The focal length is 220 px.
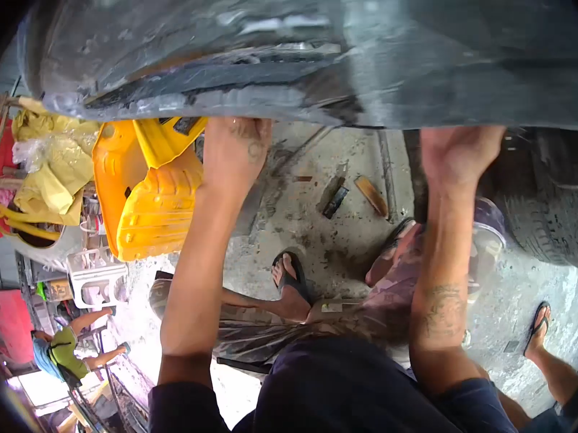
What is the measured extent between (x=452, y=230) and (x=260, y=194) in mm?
710

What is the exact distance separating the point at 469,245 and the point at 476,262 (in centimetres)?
5.6

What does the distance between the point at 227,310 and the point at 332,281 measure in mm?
394

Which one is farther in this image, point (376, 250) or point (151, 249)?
point (376, 250)

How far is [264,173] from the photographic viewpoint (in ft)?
2.69

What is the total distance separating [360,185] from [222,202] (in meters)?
0.58

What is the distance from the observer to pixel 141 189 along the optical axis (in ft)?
1.06

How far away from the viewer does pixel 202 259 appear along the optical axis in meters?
0.23

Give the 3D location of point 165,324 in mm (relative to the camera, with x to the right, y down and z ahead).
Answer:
(-161, 137, 227)

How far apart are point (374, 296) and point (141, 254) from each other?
501 millimetres

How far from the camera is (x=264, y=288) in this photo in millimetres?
832

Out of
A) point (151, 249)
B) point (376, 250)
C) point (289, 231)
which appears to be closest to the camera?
point (151, 249)

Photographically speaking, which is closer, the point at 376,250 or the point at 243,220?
the point at 376,250

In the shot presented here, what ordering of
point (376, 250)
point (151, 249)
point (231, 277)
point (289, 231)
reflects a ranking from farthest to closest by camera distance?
point (231, 277), point (289, 231), point (376, 250), point (151, 249)

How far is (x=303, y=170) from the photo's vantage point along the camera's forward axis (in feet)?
2.55

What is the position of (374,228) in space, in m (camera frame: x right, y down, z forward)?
(0.284, 0.042, 0.704)

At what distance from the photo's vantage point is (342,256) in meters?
0.73

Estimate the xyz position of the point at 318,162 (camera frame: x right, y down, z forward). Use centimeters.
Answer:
(10.2, -18.9, 75.6)

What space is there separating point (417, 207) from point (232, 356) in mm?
472

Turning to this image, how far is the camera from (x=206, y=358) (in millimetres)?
248

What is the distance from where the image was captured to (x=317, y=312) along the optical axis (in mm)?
657

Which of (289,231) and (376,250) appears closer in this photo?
(376,250)

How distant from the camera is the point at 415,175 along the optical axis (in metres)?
0.24
